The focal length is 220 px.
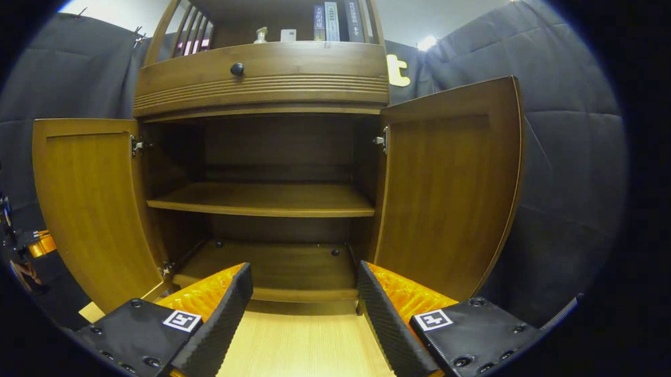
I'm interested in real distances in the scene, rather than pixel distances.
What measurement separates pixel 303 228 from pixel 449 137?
0.72 m

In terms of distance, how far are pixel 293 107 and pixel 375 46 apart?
22.5 centimetres

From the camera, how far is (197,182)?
0.65 m

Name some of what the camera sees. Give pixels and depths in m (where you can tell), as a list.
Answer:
- wooden shoe cabinet (260, 80): 0.327 m
- light wooden floor (304, 353)

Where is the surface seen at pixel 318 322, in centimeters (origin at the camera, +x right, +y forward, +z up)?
(-3.3, 50.1, -43.2)

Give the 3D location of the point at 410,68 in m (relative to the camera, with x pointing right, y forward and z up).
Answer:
(0.519, 1.130, 0.861)

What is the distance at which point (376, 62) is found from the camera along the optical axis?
0.34m

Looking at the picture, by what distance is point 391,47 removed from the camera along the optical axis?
108.6cm

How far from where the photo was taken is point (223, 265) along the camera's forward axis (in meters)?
0.61

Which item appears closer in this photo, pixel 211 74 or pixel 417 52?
pixel 211 74

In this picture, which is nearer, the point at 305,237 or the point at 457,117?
the point at 457,117

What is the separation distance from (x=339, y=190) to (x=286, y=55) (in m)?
0.43

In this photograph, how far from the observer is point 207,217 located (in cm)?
76.5

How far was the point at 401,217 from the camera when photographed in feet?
1.11

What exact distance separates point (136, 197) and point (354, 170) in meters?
0.65

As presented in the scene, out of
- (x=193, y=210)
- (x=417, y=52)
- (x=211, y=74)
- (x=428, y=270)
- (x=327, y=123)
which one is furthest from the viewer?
(x=417, y=52)

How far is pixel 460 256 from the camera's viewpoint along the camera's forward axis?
19.1cm

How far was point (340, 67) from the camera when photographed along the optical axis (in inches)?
13.36
